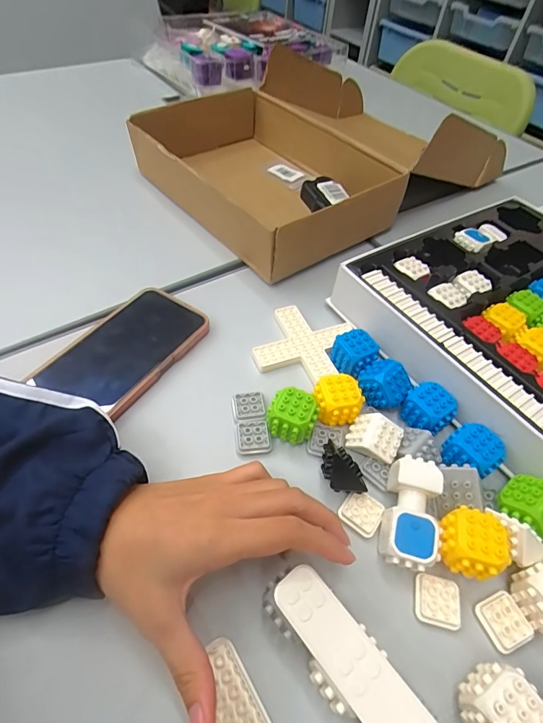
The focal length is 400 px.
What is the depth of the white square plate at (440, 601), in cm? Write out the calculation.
Endpoints: (437, 576), (437, 627)
Real size ≈ 3.2 cm
Size in the image = 627 - 576 = 51 px
Depth = focal length · real size / size in the image = 400 · 3.2 / 51 = 25.1 cm
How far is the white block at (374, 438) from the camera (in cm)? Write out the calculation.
Endpoints: (349, 425), (400, 445)
Real size ≈ 4.2 cm
Size in the image = √((400 - 349)² + (445 - 425)²) = 55 px
Depth = focal length · real size / size in the image = 400 · 4.2 / 55 = 30.5 cm
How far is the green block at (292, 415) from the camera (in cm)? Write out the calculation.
Endpoints: (292, 386), (292, 445)
Real size ≈ 4.6 cm
Size in the image = 445 - 386 = 59 px
Depth = focal length · real size / size in the image = 400 · 4.6 / 59 = 31.2 cm
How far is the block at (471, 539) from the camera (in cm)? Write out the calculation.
Endpoints: (476, 508), (476, 579)
Real size ≈ 4.6 cm
Size in the image = 579 - 508 = 71 px
Depth = focal length · real size / size in the image = 400 · 4.6 / 71 = 25.9 cm
